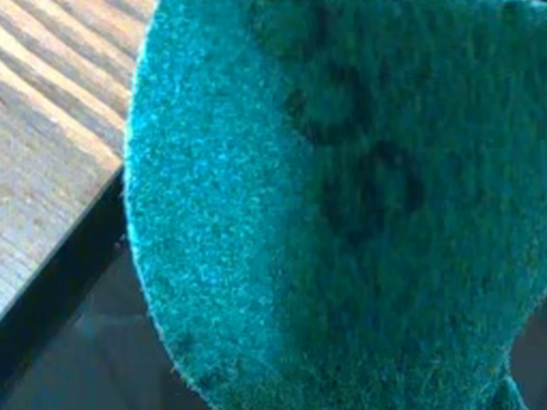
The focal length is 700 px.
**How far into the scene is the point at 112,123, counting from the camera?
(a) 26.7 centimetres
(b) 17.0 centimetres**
a

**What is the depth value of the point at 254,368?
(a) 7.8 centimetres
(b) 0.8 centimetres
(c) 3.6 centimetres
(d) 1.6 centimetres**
a

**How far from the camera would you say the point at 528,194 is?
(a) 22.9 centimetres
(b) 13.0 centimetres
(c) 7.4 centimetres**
c

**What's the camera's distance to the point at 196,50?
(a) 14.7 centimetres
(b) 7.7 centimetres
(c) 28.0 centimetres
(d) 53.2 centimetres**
b

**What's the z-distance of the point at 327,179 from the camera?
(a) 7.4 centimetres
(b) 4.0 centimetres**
a

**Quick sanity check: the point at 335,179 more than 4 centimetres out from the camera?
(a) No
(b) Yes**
b

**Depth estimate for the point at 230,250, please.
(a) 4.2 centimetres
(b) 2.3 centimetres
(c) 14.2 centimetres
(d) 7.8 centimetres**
d

